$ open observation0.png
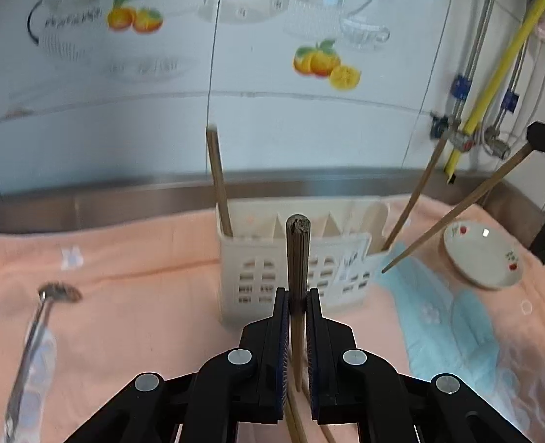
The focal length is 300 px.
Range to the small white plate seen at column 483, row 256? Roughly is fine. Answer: Depth: 19 in.
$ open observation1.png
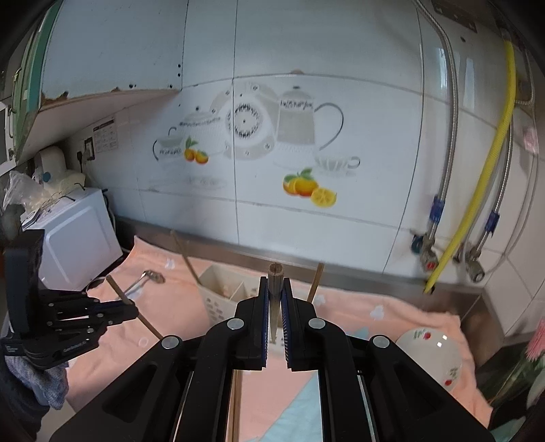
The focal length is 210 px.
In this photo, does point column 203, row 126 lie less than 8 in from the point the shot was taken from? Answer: No
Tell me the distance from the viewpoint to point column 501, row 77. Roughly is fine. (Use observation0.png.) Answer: About 14 in from the camera.
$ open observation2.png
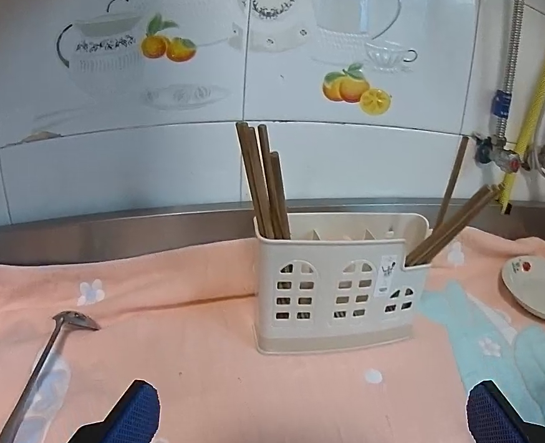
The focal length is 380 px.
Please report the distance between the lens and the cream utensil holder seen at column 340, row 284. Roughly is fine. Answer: It's about 15 in away.
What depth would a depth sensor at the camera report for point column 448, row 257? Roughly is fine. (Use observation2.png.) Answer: Roughly 23 in.
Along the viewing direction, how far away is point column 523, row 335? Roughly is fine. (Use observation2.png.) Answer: It's roughly 17 in from the lens.
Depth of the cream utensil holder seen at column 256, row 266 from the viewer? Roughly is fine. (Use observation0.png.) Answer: About 11 in from the camera.
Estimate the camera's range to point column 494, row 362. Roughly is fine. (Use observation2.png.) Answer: 15 in or so.
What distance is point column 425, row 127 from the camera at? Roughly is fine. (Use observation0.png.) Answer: About 18 in.
